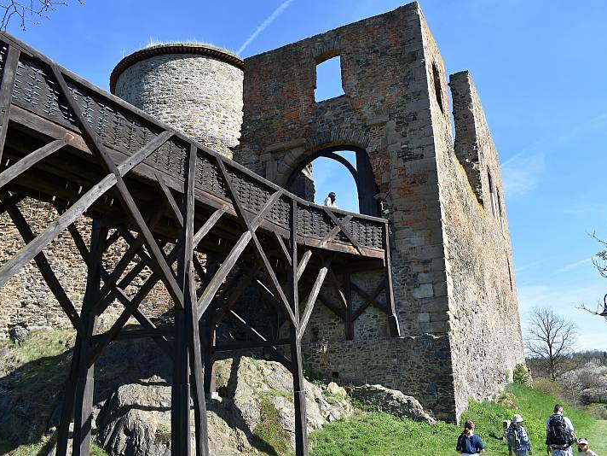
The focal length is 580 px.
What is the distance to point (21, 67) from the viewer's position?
18.2ft

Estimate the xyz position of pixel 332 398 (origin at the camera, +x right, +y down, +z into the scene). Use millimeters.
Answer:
(563, 3261, 11062)

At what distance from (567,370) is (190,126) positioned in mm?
31961

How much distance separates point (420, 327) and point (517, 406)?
13.6 feet

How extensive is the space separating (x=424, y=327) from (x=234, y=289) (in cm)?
409

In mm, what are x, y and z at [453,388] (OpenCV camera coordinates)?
(2890, 3088, 11138)

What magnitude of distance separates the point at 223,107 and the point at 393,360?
325 inches

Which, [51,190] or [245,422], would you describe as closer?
[51,190]

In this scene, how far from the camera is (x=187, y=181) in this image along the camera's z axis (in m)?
7.37

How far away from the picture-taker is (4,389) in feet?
34.7

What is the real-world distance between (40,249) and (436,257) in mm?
8683

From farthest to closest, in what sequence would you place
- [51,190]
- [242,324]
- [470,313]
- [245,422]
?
1. [470,313]
2. [242,324]
3. [245,422]
4. [51,190]

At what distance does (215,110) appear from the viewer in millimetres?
15630

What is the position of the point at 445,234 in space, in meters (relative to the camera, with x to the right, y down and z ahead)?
(3.05, 0.14, 12.45)

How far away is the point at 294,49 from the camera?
15366 millimetres

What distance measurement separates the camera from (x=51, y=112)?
19.0 feet

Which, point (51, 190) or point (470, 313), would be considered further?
point (470, 313)

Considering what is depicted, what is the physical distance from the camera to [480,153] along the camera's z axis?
17.9 metres

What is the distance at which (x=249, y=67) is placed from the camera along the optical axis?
16048 mm

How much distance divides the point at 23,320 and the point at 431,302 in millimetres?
8858

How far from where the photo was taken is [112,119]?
6.59m

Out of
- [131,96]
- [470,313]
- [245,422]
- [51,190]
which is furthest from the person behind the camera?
[131,96]
